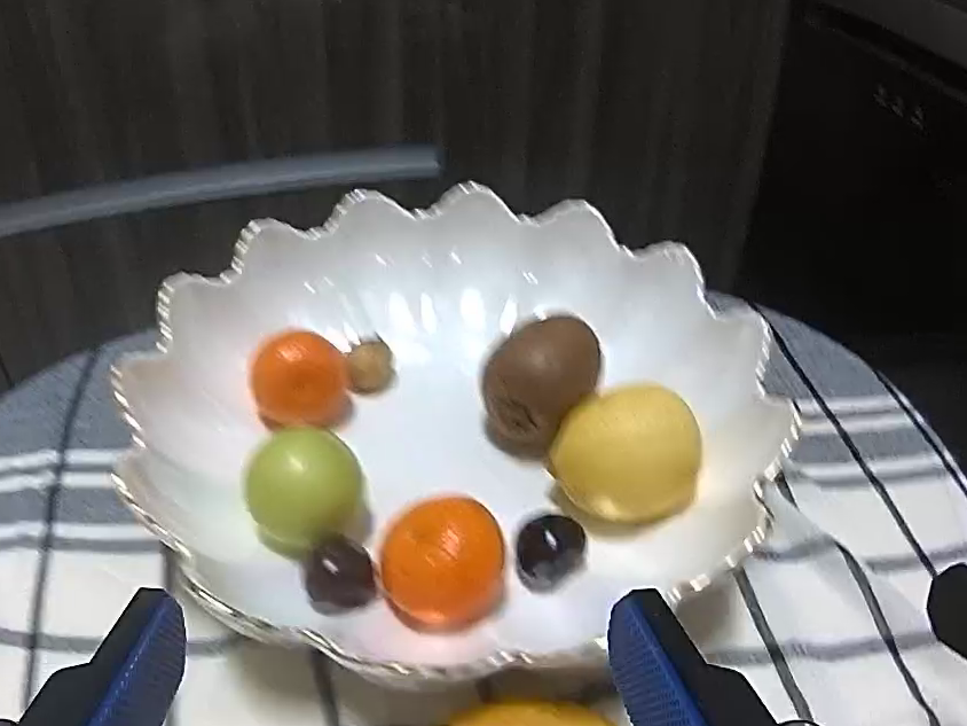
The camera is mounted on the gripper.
Query: Dragging the white scalloped ceramic bowl located at (704, 371) to the right in the image: away from the centre or toward the centre?
Result: away from the centre
Query: With pixel columns counted from the left edge, is the green apple's column minus the centre column positive or negative?
Result: negative
Query: Is the green apple closer to the left or right edge of the photo?
Result: left
